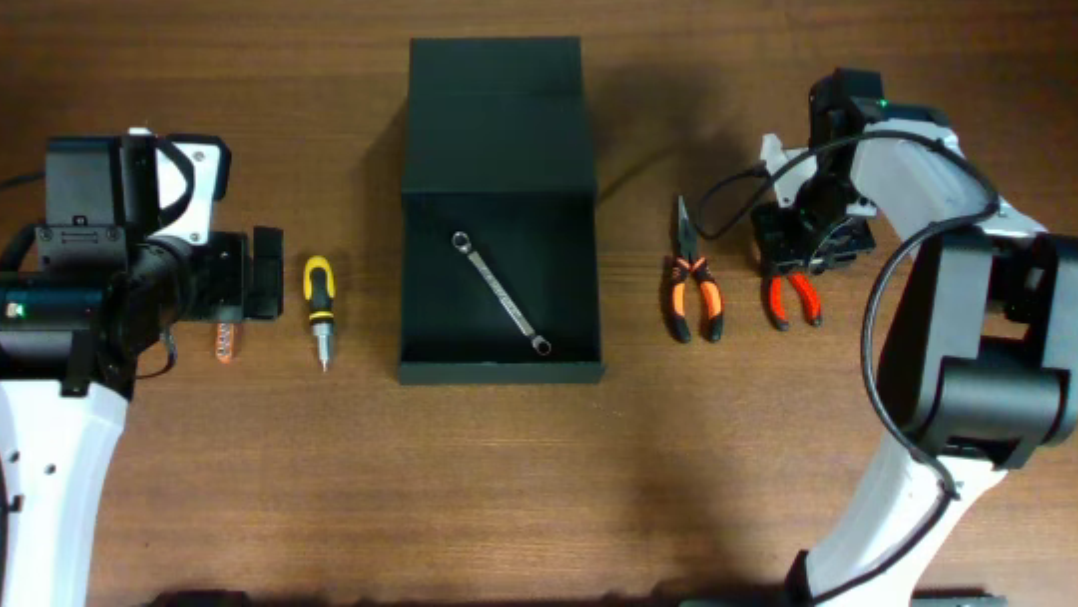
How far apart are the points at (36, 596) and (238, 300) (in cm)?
25.8
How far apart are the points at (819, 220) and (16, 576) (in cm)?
67.4
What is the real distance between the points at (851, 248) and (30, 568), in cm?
72.9
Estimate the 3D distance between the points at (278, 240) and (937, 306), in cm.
42.4
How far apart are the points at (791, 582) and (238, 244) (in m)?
0.51
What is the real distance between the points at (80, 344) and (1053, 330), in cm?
51.9
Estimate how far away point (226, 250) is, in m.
0.63
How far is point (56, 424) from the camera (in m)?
0.43
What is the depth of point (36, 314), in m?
0.45
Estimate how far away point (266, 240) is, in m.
0.65
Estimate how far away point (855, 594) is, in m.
0.64
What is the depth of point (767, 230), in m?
0.86
